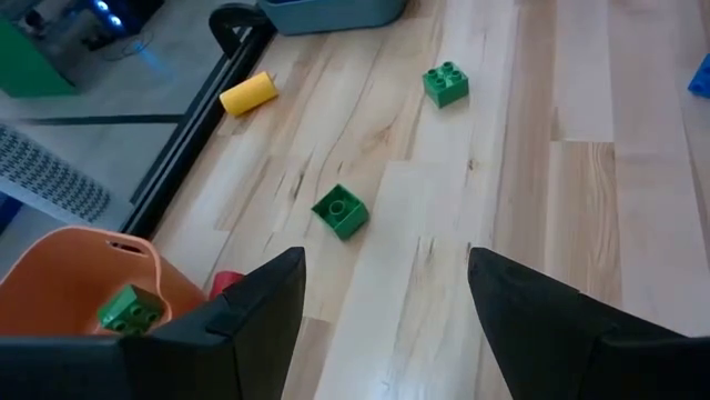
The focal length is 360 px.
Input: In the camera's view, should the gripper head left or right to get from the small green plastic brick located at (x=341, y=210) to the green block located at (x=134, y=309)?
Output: Left
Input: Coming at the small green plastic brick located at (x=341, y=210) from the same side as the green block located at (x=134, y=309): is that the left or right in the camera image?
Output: Left
